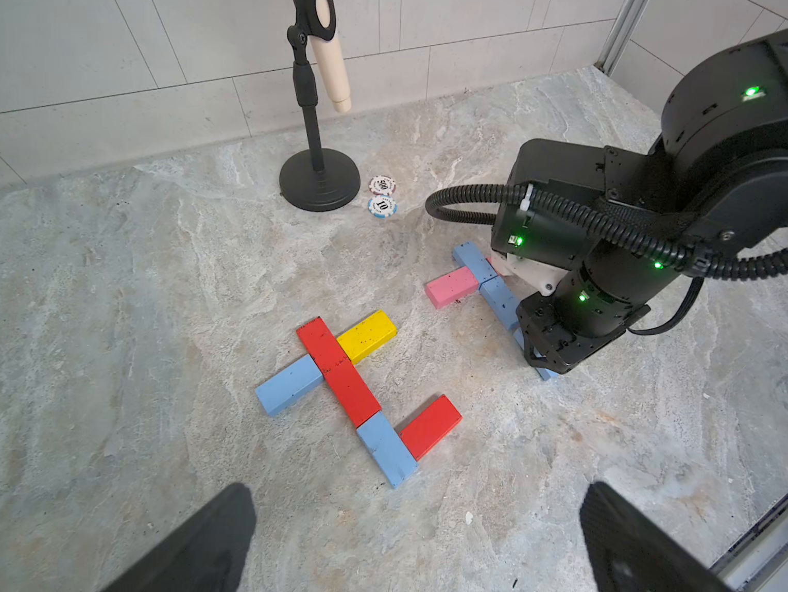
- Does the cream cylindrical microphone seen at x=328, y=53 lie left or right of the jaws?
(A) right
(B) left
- (B) left
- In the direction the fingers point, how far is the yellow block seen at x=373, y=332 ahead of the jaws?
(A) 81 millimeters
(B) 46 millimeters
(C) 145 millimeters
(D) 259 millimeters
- (D) 259 millimeters
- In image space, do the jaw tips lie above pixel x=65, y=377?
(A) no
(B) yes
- (A) no
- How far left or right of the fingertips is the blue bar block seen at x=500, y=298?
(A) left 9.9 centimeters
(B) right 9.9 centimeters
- (B) right 9.9 centimeters
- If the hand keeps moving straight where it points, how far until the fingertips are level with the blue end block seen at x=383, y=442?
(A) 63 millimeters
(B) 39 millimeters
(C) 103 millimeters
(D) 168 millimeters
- (D) 168 millimeters
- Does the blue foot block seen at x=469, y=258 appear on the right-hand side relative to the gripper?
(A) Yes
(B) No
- (A) Yes
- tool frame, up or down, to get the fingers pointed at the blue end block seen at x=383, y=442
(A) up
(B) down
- (B) down
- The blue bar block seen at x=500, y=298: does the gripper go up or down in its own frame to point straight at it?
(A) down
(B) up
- (A) down
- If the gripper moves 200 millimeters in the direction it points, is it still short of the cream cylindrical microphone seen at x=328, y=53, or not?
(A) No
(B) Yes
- (B) Yes
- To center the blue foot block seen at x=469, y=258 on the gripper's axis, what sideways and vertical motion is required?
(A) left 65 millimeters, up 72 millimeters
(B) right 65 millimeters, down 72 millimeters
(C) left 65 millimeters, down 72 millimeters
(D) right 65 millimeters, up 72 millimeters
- (B) right 65 millimeters, down 72 millimeters
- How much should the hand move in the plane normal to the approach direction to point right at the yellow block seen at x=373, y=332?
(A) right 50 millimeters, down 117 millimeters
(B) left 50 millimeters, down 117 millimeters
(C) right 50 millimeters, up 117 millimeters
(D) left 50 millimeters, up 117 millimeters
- (B) left 50 millimeters, down 117 millimeters
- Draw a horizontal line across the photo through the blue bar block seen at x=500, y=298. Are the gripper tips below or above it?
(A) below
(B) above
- (A) below
